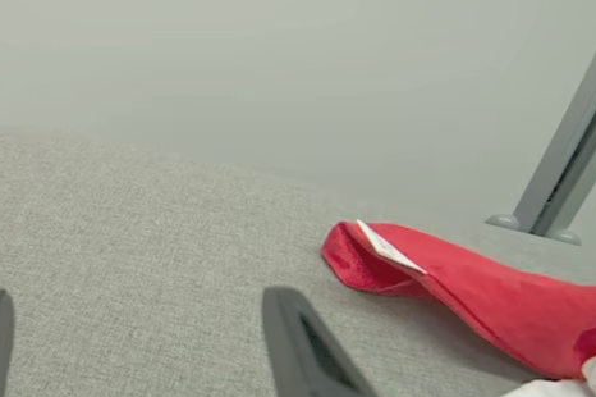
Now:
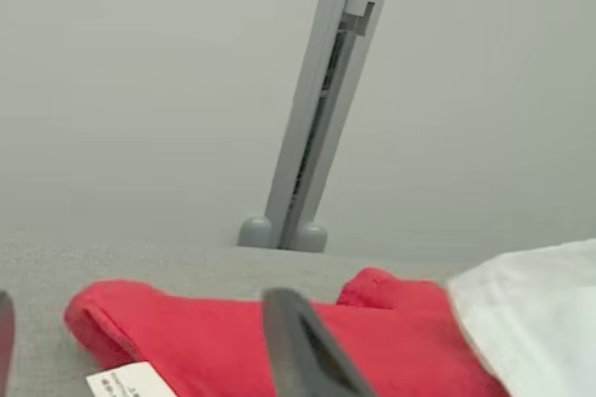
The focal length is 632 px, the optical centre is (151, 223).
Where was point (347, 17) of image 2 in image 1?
out of view
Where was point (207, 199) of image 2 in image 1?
[453, 190]
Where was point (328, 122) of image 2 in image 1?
out of view
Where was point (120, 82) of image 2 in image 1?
[387, 62]
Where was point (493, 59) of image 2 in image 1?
out of view
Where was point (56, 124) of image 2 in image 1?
[315, 96]
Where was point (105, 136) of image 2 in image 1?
[360, 113]
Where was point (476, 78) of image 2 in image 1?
out of view
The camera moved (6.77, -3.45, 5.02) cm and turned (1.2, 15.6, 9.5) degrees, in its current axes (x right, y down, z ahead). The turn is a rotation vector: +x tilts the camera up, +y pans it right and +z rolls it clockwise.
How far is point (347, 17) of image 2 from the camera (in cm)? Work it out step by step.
Match in image 1: out of view, so can't triangulate
Estimated depth ≈ 68.4 cm
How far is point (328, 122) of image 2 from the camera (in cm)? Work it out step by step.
Match in image 1: out of view, so can't triangulate
Estimated depth ≈ 73.6 cm
